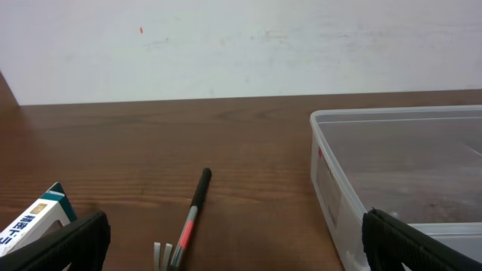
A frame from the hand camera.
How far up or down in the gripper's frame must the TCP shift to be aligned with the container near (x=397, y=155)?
Down by 10.8 centimetres

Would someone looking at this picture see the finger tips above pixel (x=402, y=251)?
Yes

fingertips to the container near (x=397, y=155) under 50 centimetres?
Yes

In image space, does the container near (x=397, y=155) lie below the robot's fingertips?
No

